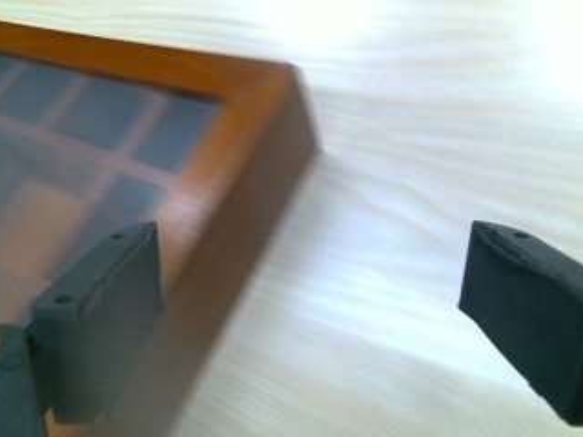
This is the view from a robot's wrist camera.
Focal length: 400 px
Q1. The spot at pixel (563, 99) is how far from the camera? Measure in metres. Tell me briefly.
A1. About 0.195 metres from the camera.

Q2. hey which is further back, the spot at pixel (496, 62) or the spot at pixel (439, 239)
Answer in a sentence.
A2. The spot at pixel (496, 62) is the more distant one.

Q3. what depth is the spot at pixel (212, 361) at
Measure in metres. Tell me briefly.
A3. 0.180 metres, roughly.

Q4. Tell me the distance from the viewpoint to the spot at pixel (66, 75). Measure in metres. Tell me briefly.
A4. 0.230 metres or so.

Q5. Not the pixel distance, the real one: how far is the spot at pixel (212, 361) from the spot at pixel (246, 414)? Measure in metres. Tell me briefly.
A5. Somewhere around 0.028 metres.

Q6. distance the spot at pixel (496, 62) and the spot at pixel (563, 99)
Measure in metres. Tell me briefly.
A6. Close to 0.039 metres.

